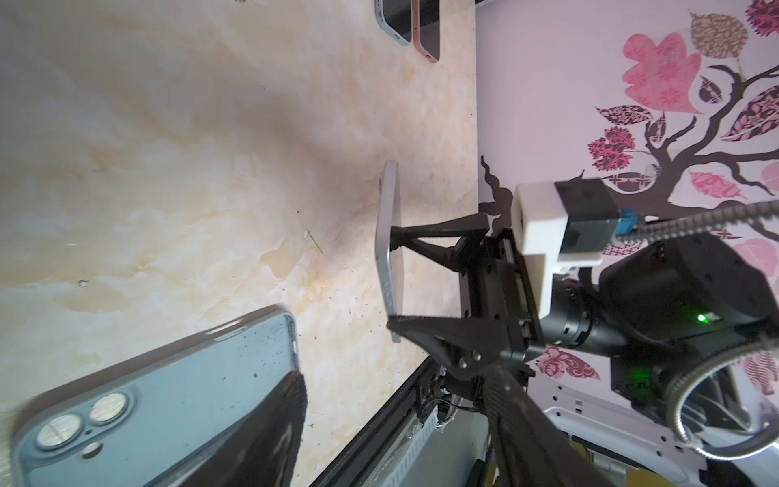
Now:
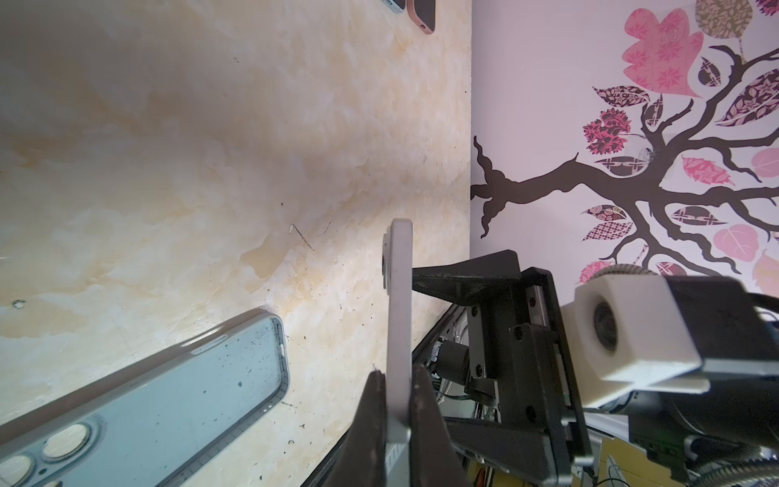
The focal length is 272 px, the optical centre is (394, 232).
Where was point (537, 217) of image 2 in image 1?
hidden
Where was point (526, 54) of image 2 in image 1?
[529, 78]
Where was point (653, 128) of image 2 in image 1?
[657, 144]
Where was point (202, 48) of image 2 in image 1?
[236, 78]
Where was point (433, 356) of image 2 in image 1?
[440, 372]
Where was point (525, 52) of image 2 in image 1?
[528, 77]
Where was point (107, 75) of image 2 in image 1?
[162, 101]
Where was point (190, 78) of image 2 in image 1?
[226, 103]
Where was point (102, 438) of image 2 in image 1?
[137, 409]
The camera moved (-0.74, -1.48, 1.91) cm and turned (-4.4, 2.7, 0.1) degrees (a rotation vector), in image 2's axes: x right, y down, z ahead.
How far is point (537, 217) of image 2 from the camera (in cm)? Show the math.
Same point in image 1: hidden, so can't triangulate
Estimated depth ~ 67.0 cm
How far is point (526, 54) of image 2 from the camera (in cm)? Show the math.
Same point in image 1: (529, 78)
Lens distortion: small, but non-square pixels can throw off triangulation
Estimated depth ~ 61.7 cm
